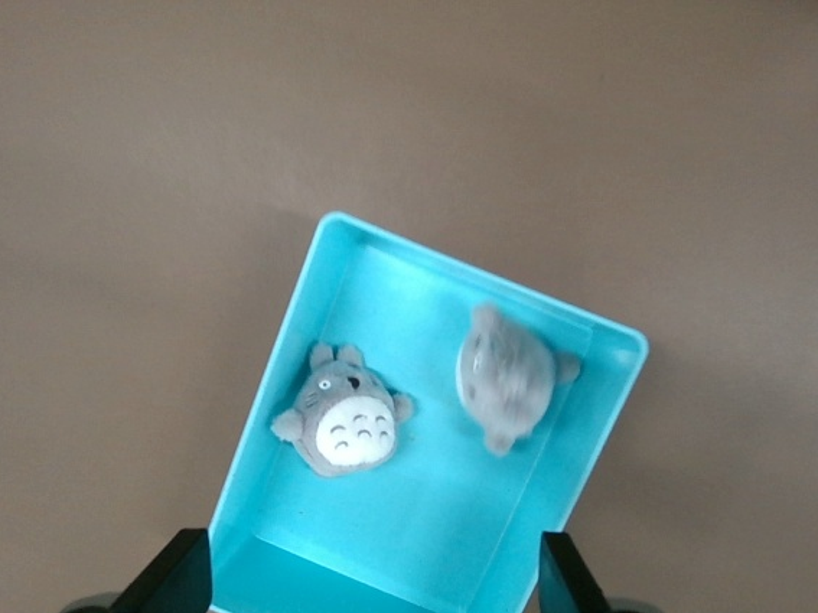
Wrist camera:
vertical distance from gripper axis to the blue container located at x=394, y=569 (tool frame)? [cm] Shift 17.3 centimeters down to line up.
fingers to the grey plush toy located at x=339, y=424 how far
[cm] I estimate 27.5 centimeters.
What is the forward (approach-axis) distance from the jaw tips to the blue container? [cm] Approximately 34.7 centimeters.
